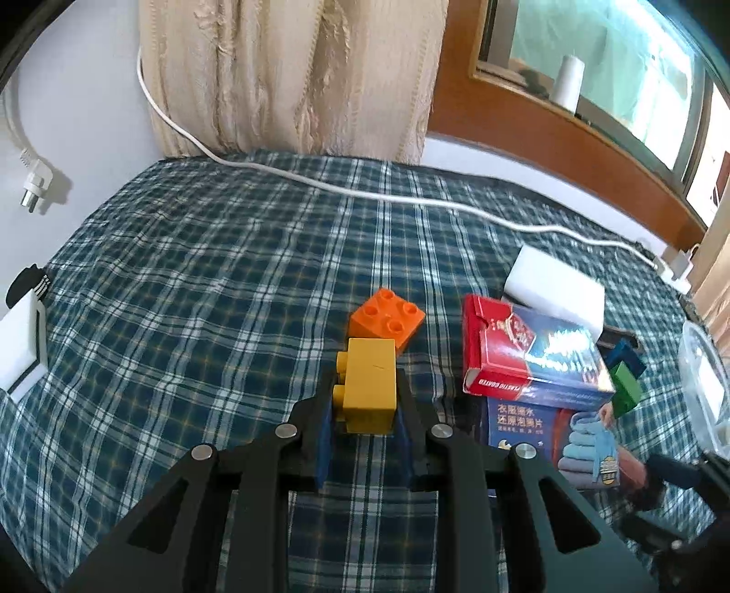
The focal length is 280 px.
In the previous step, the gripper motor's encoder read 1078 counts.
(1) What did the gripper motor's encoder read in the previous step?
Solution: It read 1078 counts.
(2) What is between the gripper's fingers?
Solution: A toy brick with studs, yellow in colour, is between the gripper's fingers.
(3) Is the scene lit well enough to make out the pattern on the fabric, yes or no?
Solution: Yes
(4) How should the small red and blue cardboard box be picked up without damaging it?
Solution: Grip it gently by its sides so that the cardboard isn't crushed.
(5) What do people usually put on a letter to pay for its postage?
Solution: A stamp
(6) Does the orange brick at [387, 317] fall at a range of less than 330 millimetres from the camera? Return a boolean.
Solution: true
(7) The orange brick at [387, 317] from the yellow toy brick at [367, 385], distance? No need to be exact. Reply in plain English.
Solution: Measured in 3D, the distance from the orange brick at [387, 317] to the yellow toy brick at [367, 385] is 59 millimetres.
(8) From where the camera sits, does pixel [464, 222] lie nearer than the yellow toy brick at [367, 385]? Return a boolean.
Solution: false
